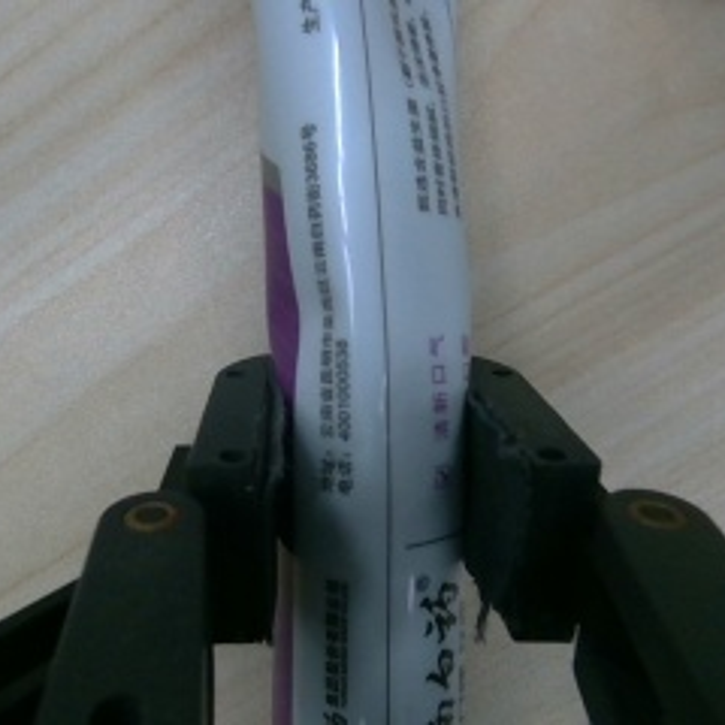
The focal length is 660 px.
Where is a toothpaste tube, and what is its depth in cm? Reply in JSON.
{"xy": [360, 200], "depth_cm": 7.9}
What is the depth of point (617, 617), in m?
0.06
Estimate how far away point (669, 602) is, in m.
0.06
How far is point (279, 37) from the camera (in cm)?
8.3
